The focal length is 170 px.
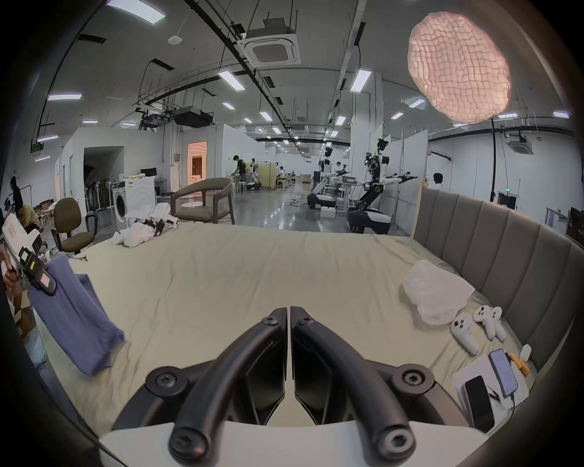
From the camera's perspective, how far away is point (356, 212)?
2.53 m

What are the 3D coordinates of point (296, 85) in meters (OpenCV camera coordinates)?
(0.142, -5.826, 5.136)

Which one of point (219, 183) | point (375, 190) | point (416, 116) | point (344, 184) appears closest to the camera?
point (219, 183)

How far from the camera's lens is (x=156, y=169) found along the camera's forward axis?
5620 millimetres

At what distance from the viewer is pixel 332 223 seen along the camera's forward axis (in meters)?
3.05

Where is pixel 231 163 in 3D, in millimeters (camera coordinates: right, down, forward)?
(-2608, -2993, 6658)

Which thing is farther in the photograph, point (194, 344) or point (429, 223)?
point (429, 223)

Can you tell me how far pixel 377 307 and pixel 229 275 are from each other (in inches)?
18.71

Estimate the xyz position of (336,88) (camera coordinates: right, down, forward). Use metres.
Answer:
(1.573, -5.161, 4.568)

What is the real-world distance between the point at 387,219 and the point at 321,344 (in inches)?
110.33

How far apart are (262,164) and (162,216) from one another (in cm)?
670.1

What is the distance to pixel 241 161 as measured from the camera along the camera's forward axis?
6585 mm

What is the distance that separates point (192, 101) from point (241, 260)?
790.2 cm

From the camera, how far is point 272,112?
6.43 m

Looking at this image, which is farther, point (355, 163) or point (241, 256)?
point (355, 163)

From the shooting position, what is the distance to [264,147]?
23.187ft

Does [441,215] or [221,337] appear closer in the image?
[221,337]

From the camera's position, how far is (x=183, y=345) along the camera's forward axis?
0.882 ft

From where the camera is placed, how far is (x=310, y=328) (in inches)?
2.84

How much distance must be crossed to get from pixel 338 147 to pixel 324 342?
7.85 m

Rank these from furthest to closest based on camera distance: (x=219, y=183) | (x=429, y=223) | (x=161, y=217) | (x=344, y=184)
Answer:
(x=344, y=184) > (x=219, y=183) > (x=161, y=217) > (x=429, y=223)

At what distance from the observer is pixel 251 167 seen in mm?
6879

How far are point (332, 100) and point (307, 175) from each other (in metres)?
3.43
